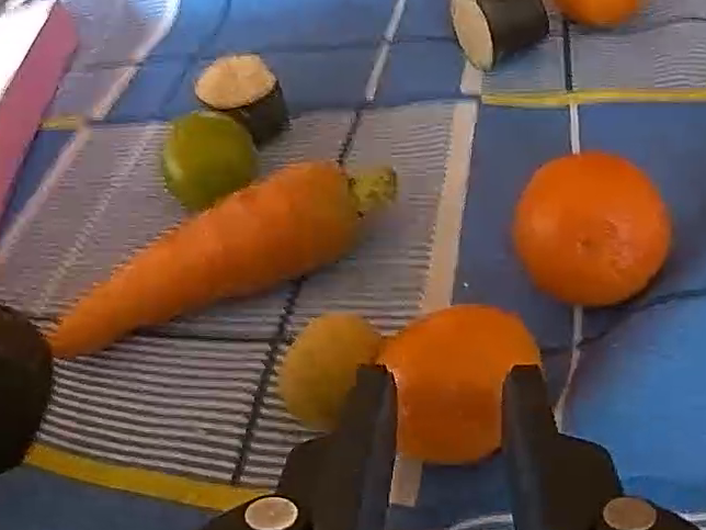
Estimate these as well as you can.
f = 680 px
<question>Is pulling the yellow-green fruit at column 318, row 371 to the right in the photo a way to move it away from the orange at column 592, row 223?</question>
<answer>No</answer>
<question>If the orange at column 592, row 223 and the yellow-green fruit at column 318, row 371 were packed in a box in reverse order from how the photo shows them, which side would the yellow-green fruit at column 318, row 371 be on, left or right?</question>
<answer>Right</answer>
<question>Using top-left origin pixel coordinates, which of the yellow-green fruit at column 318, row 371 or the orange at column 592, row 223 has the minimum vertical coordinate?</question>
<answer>The orange</answer>
